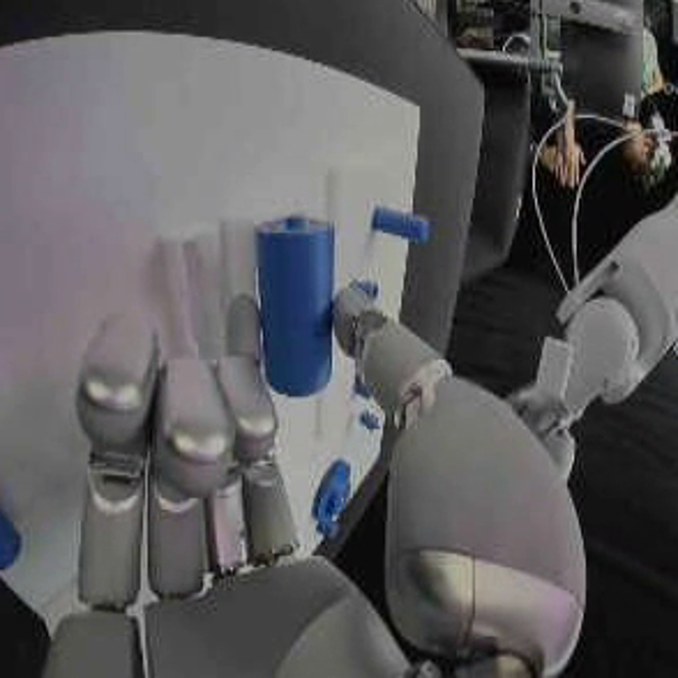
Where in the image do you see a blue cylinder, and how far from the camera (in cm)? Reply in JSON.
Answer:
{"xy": [298, 303], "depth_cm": 13.3}

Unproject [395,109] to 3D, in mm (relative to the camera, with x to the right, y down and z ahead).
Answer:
(52, -161, 247)

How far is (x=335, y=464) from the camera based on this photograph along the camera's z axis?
1.053 feet

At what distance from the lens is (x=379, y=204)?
255mm

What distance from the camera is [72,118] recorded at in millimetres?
69

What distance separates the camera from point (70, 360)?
8.7cm

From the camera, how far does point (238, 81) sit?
121 millimetres

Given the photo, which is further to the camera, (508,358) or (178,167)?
(508,358)

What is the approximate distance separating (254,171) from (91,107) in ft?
0.265

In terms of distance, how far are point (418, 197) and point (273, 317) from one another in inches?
10.57

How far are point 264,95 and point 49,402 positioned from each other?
0.477 ft

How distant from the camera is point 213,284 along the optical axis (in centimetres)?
13.8

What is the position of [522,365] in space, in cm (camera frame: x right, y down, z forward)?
(102.6, 9.6, 157.6)

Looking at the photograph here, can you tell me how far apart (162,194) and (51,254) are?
0.154 ft

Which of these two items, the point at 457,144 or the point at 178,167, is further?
the point at 457,144

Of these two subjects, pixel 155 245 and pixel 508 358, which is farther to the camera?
pixel 508 358

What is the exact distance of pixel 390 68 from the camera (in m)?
0.227

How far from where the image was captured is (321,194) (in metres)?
0.191
